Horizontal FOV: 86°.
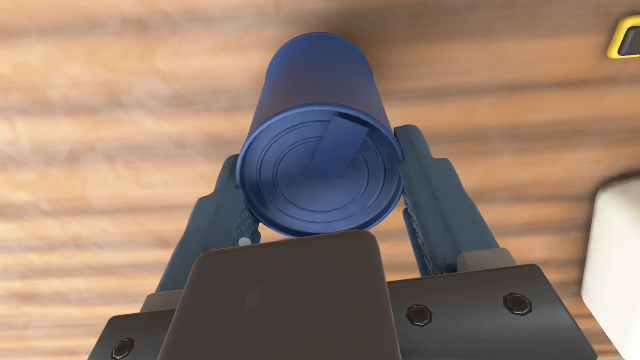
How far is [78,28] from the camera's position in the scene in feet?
0.721

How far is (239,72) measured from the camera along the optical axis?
23.8cm

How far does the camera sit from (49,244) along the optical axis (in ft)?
1.115

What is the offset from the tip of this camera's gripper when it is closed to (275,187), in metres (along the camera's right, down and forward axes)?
(-0.020, 0.010, -0.020)

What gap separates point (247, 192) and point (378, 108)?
0.062 m

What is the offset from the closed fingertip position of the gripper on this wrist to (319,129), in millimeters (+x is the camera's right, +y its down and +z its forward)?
(-2, -12, -35)

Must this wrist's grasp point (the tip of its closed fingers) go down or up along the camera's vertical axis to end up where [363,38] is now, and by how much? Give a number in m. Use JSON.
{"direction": "up", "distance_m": 0.086}

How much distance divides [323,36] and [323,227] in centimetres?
10.3

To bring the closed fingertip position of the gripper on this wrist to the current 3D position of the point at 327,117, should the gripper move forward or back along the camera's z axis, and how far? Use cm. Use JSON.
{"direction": "back", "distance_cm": 3.8}

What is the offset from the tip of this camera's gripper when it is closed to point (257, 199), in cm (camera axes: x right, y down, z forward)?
(-2.8, 1.5, -1.6)

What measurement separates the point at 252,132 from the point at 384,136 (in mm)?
47

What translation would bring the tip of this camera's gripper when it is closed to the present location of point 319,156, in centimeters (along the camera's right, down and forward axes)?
(-0.2, -0.2, -3.1)

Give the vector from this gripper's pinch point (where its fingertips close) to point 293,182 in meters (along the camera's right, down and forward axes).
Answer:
(-0.012, 0.008, -0.021)

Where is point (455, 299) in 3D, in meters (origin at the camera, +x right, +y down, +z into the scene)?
(0.026, 0.023, 0.066)

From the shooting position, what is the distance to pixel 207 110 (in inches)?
10.04

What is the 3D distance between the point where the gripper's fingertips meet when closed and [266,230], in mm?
190

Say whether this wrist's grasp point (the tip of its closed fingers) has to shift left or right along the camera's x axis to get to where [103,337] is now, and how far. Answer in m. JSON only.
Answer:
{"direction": "left", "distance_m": 0.049}

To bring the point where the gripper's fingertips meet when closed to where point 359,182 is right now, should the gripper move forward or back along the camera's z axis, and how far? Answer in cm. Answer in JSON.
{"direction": "back", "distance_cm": 2.1}

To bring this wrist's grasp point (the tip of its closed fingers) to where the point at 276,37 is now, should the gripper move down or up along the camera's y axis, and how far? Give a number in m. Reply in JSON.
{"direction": "up", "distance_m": 0.086}

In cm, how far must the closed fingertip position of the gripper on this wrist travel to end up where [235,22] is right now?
12.4
